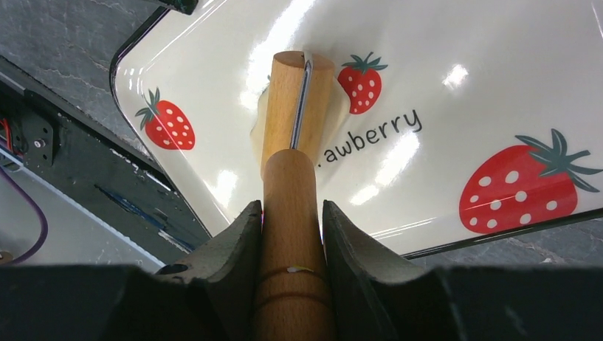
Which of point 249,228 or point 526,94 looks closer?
point 249,228

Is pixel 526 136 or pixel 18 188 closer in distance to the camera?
pixel 526 136

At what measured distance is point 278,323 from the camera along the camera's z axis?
91mm

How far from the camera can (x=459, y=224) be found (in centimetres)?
24.3

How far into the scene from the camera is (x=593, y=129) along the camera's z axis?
19.3cm

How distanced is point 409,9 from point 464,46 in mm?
41

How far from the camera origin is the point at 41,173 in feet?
1.297

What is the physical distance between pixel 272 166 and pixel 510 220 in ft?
0.583

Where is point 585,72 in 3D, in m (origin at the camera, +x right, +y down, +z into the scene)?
(0.162, -0.056, 0.182)

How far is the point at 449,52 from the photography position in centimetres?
20.0

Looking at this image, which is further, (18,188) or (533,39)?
(18,188)

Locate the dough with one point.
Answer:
(257,129)

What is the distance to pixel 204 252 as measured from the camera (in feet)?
0.285

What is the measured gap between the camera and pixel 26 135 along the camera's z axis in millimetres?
365

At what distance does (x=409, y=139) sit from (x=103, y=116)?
0.991 ft

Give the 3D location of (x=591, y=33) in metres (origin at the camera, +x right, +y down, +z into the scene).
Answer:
(0.158, -0.074, 0.174)

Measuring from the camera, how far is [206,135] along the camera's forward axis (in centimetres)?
29.0

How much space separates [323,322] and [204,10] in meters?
0.233
